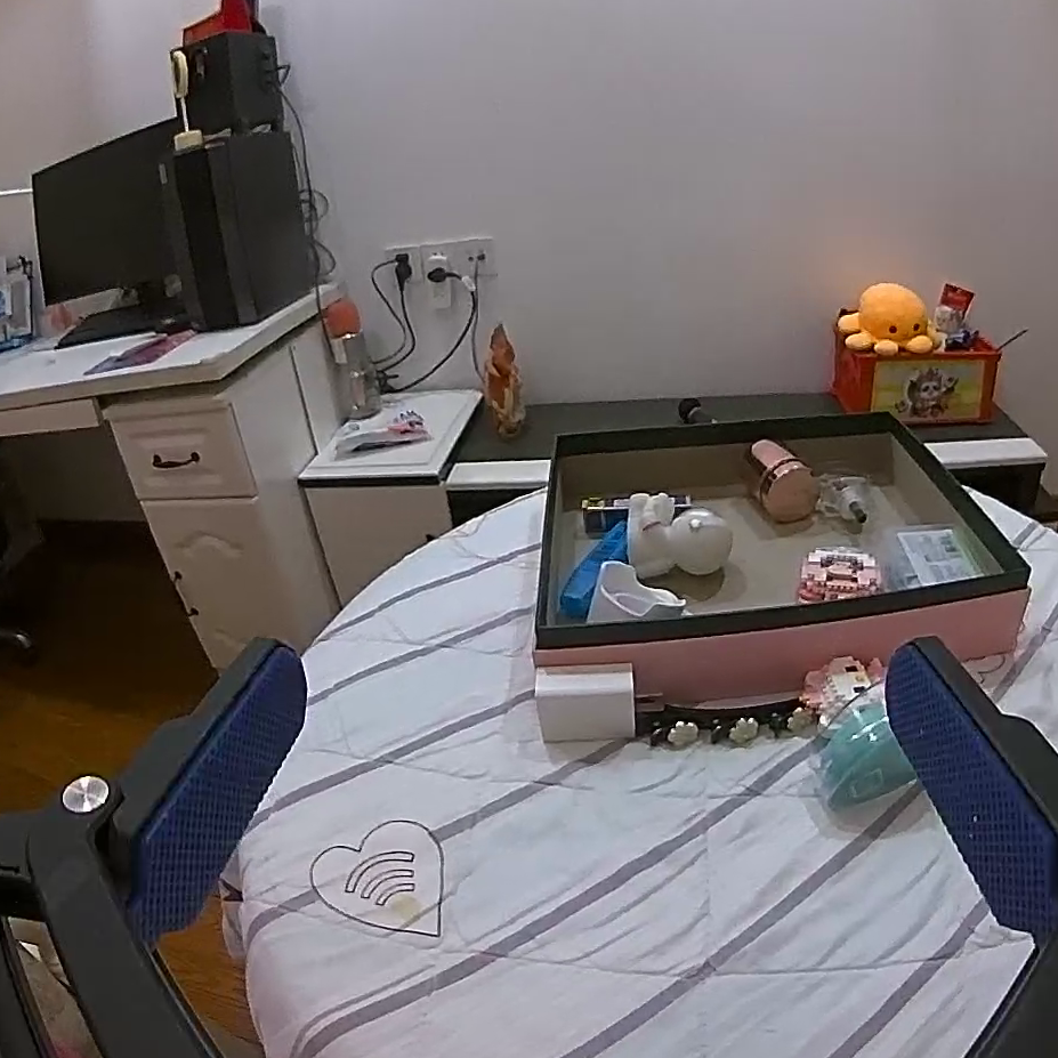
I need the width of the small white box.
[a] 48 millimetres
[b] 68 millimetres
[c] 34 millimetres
[a] 48 millimetres
